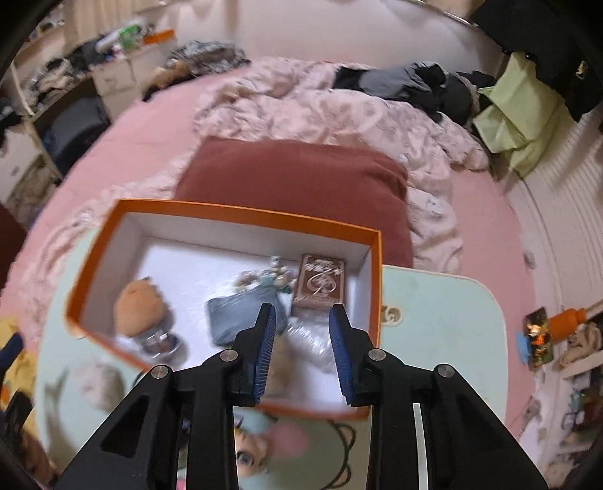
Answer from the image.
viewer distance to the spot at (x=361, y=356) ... 73 mm.
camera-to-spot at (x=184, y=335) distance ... 163 mm.
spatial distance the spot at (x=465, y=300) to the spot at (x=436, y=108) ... 757 mm.
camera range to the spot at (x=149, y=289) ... 169 mm.
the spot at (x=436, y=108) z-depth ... 603 mm.
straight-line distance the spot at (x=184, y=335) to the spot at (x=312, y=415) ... 119 mm.
